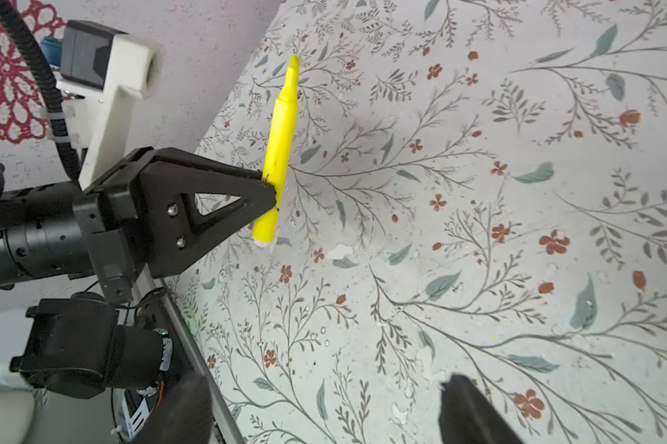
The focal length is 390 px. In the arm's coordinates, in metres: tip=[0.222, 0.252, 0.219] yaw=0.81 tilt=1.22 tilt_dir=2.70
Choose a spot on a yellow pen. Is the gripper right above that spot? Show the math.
Yellow pen: at (285, 116)
Going straight down, the gripper lands at: (555, 441)
Offset right in the picture ≈ -0.066 m
Offset up in the picture ≈ 0.158 m
Picture right, in the arm's axes = (cos(yaw), sin(yaw)) = (cos(0.81), sin(0.81)) = (0.689, 0.724)
Picture up, in the arm's axes = (-sin(yaw), cos(yaw)) = (-0.724, 0.689)
Move = offset right * picture right + offset up * picture up = -0.066 * (0.689, 0.724) + 0.158 * (-0.724, 0.689) = (-0.160, 0.061) m
Target = tip + move = (0.222, 0.252) + (-0.160, 0.061) = (0.062, 0.313) m
Length of the move = sqrt((-0.160)^2 + 0.061^2) = 0.171 m
Lined up (within 0.02 m)? 0.171 >= 0.02, so no
